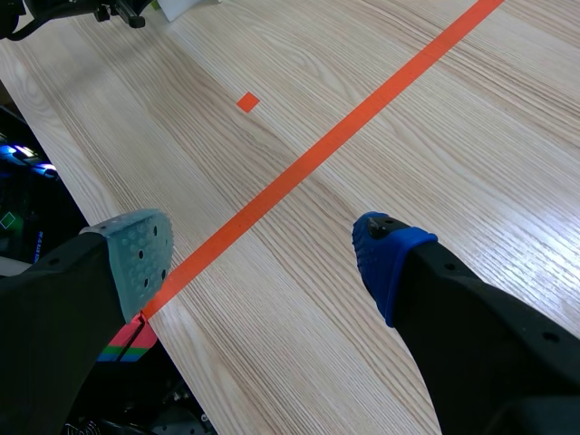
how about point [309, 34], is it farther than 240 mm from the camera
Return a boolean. true
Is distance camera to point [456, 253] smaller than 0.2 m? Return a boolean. false
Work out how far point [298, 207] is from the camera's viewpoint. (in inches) Point [298, 207] sits 12.7 in from the camera.
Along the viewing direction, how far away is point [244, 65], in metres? The depth of point [244, 65] is 0.398 m.
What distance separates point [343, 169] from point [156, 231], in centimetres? From point [343, 169] to point [156, 231] it is 22.8 cm.
